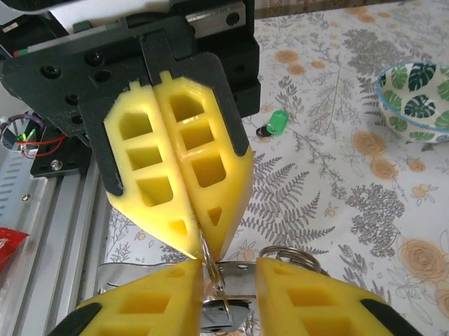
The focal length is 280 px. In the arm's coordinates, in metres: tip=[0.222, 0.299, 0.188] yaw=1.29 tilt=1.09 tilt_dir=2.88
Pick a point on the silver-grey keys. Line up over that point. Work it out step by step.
Silver-grey keys: pixel (213, 271)
Spot straight below the gripper: (236, 333)
Error right in the image ≈ -0.005 m
Error up in the image ≈ 0.000 m
Image right, in the arm's axes = (cos(yaw), sin(yaw)) = (cos(1.29), sin(1.29)) = (0.277, 0.961)
Image up, in the arm's axes = (-sin(yaw), cos(yaw)) = (-0.961, 0.277)
Move = error right * image right + error up * image up = -0.005 * (0.277, 0.961) + 0.000 * (-0.961, 0.277) = (-0.001, -0.005) m
Target = tip + move = (0.222, 0.299) + (-0.001, -0.005) = (0.221, 0.294) m
Length of the move = sqrt((-0.001)^2 + (-0.005)^2) = 0.005 m
Lined up before the move (within 0.02 m)? 0.005 < 0.02, so yes
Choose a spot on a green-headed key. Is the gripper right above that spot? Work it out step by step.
Green-headed key: pixel (279, 120)
Spot straight below the gripper: (236, 333)
Error right in the image ≈ 0.067 m
Error up in the image ≈ 0.246 m
Image right, in the arm's axes = (cos(yaw), sin(yaw)) = (cos(1.29), sin(1.29)) = (0.277, 0.961)
Image up, in the arm's axes = (-sin(yaw), cos(yaw)) = (-0.961, 0.277)
Move = error right * image right + error up * image up = 0.067 * (0.277, 0.961) + 0.246 * (-0.961, 0.277) = (-0.218, 0.133) m
Target = tip + move = (0.222, 0.299) + (-0.218, 0.133) = (0.004, 0.432) m
Length of the move = sqrt((-0.218)^2 + 0.133^2) = 0.255 m
Lined up (within 0.02 m)? 0.255 >= 0.02, so no
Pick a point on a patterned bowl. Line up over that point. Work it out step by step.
Patterned bowl: pixel (414, 98)
Spot straight below the gripper: (236, 333)
Error right in the image ≈ 0.248 m
Error up in the image ≈ 0.263 m
Image right, in the arm's axes = (cos(yaw), sin(yaw)) = (cos(1.29), sin(1.29)) = (0.277, 0.961)
Image up, in the arm's axes = (-sin(yaw), cos(yaw)) = (-0.961, 0.277)
Move = error right * image right + error up * image up = 0.248 * (0.277, 0.961) + 0.263 * (-0.961, 0.277) = (-0.184, 0.311) m
Target = tip + move = (0.222, 0.299) + (-0.184, 0.311) = (0.038, 0.610) m
Length of the move = sqrt((-0.184)^2 + 0.311^2) = 0.361 m
Lined up before the move (within 0.02 m)? 0.361 >= 0.02, so no
